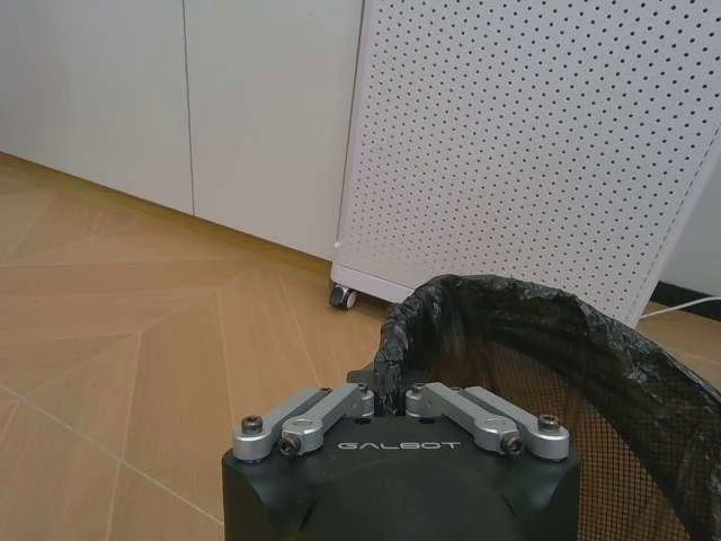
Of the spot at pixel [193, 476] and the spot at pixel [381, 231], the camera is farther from the spot at pixel [381, 231].
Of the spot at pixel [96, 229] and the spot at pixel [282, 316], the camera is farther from the spot at pixel [96, 229].
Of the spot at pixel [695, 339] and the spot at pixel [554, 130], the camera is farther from the spot at pixel [695, 339].
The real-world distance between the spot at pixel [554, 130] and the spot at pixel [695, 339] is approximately 28.1 inches.
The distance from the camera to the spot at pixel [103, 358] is 28.4 inches.
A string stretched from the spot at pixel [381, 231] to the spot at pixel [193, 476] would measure 19.8 inches.
